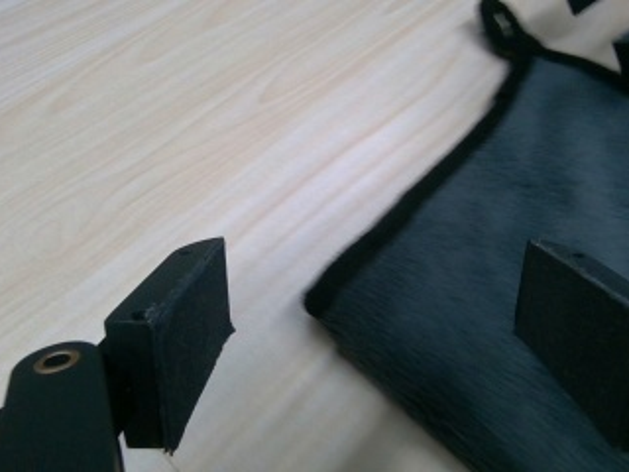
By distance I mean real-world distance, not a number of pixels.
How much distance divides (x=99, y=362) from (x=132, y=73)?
0.196 m

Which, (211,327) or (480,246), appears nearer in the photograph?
(211,327)

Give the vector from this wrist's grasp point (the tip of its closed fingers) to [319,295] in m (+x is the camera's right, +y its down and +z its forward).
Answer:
(-0.014, 0.013, 0.036)

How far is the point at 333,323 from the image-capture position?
144mm

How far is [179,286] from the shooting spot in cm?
8.0

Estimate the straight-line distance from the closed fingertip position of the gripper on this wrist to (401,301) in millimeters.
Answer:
39

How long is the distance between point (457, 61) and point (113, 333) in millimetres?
213

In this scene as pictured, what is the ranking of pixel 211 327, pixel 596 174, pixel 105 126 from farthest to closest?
1. pixel 105 126
2. pixel 596 174
3. pixel 211 327

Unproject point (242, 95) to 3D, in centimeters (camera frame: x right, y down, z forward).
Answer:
(-3.5, -6.8, 21.0)

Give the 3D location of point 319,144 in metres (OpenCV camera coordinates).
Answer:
(0.002, -0.041, 0.191)

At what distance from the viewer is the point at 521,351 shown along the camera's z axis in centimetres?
13.6

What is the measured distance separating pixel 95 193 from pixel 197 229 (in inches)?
1.92

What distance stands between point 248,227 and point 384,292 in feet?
0.193

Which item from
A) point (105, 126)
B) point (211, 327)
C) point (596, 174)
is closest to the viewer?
point (211, 327)

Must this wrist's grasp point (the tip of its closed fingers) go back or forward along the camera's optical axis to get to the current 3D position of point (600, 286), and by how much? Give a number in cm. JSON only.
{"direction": "back", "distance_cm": 4.2}

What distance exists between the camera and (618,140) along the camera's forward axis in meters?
0.183

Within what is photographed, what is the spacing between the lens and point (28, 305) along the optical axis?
0.507 feet

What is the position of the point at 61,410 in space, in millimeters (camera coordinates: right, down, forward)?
(-32, 22, 56)

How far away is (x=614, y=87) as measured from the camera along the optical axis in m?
0.195

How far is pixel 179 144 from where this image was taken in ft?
0.635

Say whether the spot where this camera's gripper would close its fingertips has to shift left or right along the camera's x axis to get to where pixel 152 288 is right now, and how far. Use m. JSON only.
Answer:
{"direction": "left", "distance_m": 0.045}

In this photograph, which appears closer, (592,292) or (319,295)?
(592,292)

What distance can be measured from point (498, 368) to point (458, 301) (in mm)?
25

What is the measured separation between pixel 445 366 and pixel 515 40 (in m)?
0.179

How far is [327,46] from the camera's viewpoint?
0.750 ft

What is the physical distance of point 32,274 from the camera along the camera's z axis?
161 millimetres

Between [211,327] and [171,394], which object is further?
[211,327]
